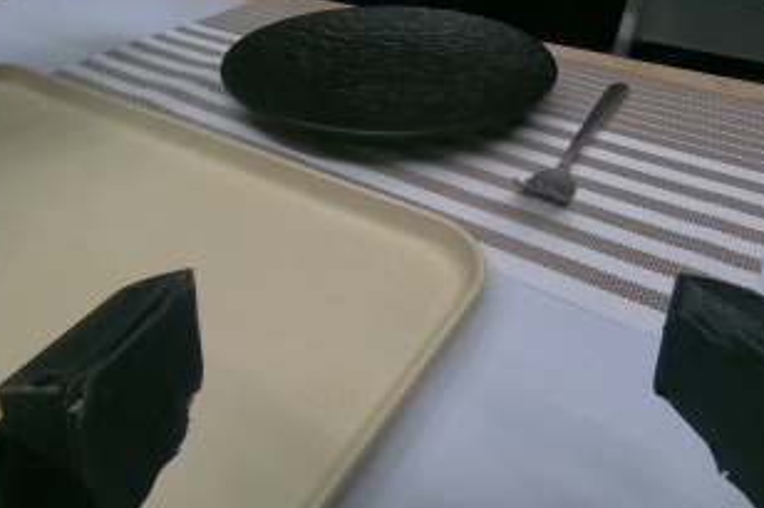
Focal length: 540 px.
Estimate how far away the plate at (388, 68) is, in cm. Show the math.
Real span ~ 20.3 cm
Edges: (222, 73), (556, 73)
Span in the image = 556 - 222 = 334 px
Distance = focal length * real span / span in the image = 540 * 20.3 / 334 = 32.8 cm
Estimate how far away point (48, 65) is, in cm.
39.5
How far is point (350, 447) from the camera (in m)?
0.154
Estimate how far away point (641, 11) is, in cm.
145.9
